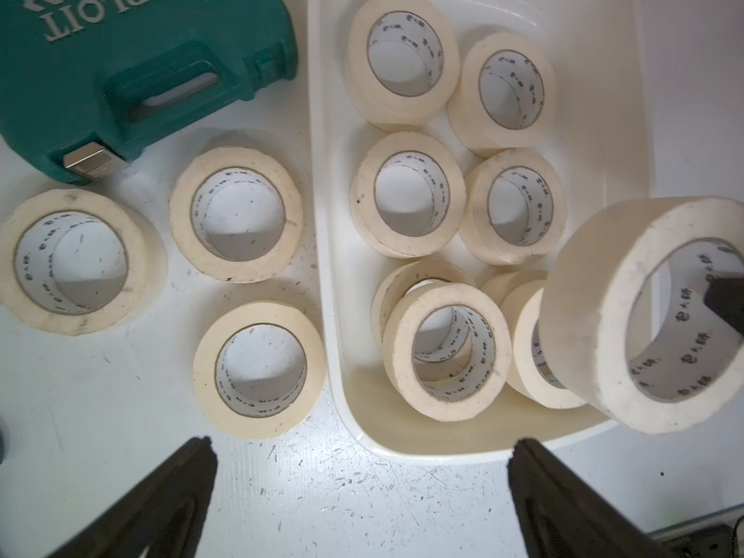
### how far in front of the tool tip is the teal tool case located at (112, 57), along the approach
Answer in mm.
231 mm.

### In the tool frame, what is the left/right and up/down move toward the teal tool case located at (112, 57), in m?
0.198 m left, 0.123 m up.

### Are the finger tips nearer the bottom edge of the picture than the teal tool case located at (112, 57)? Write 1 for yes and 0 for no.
1.

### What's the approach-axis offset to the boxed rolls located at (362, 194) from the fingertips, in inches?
9.3 in.

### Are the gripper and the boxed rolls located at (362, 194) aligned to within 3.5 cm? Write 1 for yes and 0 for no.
1

